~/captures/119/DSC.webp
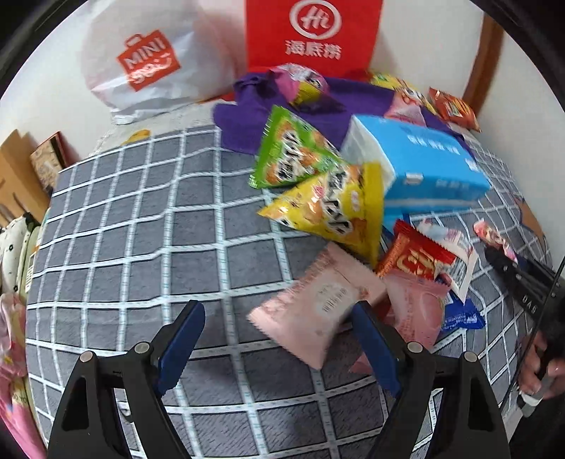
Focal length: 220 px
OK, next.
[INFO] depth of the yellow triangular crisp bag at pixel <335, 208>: 0.128 metres
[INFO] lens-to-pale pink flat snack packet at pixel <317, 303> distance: 0.121 metres
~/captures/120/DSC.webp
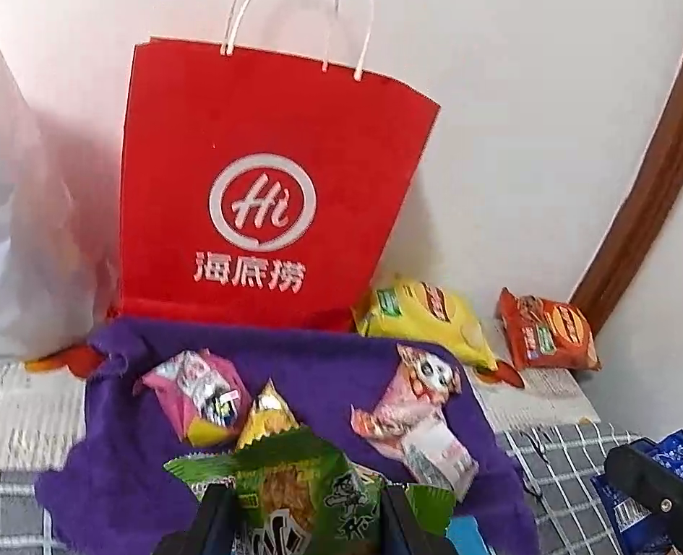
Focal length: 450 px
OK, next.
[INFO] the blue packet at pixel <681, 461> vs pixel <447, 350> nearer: the blue packet at pixel <681, 461>
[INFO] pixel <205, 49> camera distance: 0.272 metres
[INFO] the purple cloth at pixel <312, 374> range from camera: 0.414 metres
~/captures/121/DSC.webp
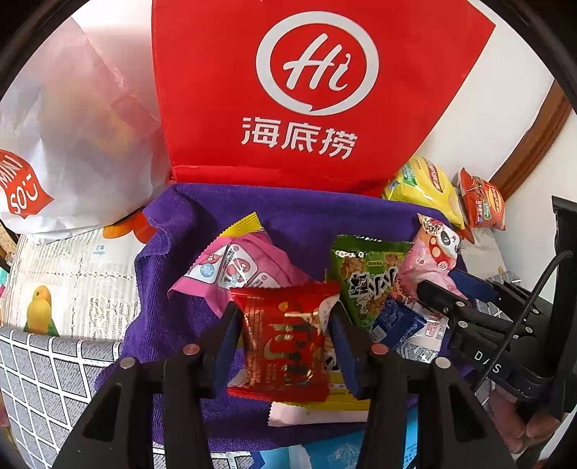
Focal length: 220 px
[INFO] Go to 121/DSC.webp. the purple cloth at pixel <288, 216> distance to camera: 0.218 metres
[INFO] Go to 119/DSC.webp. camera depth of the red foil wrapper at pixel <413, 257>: 0.128 metres
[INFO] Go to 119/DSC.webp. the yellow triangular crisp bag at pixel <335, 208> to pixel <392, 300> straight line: 0.065 metres
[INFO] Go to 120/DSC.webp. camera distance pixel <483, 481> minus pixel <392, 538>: 0.259 metres
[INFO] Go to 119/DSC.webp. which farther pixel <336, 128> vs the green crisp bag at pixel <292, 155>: pixel <336, 128>
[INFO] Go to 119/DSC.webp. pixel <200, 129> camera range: 0.227 metres
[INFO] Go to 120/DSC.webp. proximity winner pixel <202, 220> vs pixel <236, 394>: pixel <236, 394>
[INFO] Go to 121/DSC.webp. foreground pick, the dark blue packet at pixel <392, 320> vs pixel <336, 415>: pixel <336, 415>
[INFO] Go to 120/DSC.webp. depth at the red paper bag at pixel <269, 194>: 0.348 metres
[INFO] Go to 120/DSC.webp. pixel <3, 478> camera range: 0.219 metres
